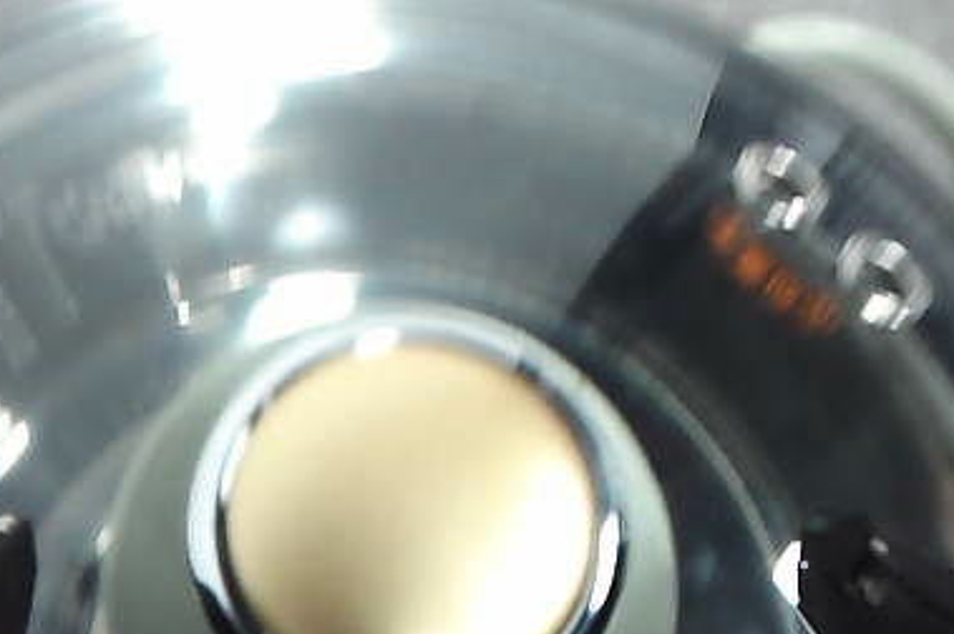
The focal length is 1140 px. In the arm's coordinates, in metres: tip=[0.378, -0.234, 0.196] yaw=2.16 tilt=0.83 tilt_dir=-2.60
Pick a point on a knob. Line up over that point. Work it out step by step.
Knob: pixel (414, 524)
Going straight down, the gripper lands at: (423, 551)
Gap right in the image ≈ -0.002 m
Gap up in the image ≈ -0.002 m
Image right, in the arm's axes = (cos(yaw), sin(yaw)) = (cos(2.16), sin(2.16)) = (-0.556, 0.831)
Image up, in the arm's axes = (-sin(yaw), cos(yaw)) = (-0.831, -0.556)
Move = gap right × image right + gap up × image up = -0.002 × (-0.556, 0.831) + (-0.002) × (-0.831, -0.556) = (0.003, -0.001) m
Target = tip + move = (0.378, -0.234) + (0.003, -0.001) = (0.381, -0.235) m
Distance to move = √(0.003² + (-0.001)²) = 0.003 m
Lined up before the move (within 0.02 m)? 0.003 < 0.02, so yes
